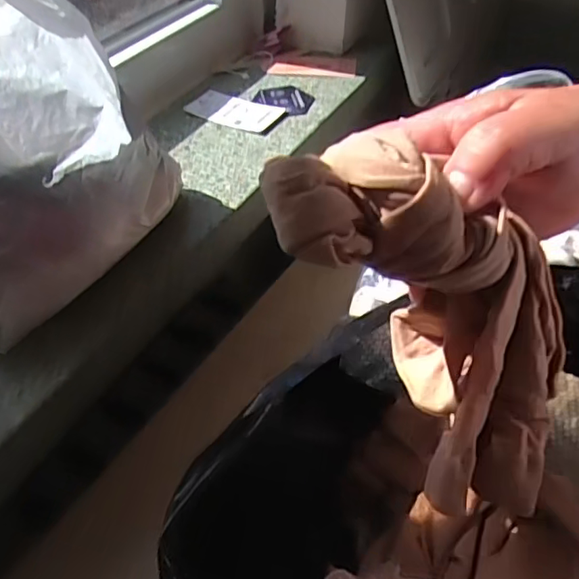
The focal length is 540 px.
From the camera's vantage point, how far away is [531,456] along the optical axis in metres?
0.24

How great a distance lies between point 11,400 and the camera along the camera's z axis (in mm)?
323

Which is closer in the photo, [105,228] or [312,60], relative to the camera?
[105,228]

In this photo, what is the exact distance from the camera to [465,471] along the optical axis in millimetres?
235

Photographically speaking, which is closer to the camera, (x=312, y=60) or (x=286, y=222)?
(x=286, y=222)

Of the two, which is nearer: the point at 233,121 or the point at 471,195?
the point at 471,195

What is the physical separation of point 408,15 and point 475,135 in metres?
1.02

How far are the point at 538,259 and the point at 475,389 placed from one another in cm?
6.0

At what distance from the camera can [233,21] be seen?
2.154 ft

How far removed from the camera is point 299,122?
1.822 feet

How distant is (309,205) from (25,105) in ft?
0.71

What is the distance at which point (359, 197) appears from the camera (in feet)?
0.62

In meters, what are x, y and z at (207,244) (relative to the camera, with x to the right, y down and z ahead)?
(-0.066, -0.036, 0.432)

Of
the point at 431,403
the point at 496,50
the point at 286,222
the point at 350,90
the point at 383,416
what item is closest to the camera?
the point at 286,222

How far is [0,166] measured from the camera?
29.7cm

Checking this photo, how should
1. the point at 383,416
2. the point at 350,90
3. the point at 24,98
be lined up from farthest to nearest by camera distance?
the point at 350,90 > the point at 383,416 > the point at 24,98

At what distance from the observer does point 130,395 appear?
58.8 centimetres

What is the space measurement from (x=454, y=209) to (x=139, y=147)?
25.3 centimetres

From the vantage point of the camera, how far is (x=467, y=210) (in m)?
0.20

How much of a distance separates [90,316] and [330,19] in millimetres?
471

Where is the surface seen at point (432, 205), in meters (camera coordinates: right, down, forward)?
(0.047, -0.028, 0.179)

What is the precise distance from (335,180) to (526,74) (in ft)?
1.44

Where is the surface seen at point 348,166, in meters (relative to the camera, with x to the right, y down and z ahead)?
(0.020, -0.042, 0.184)
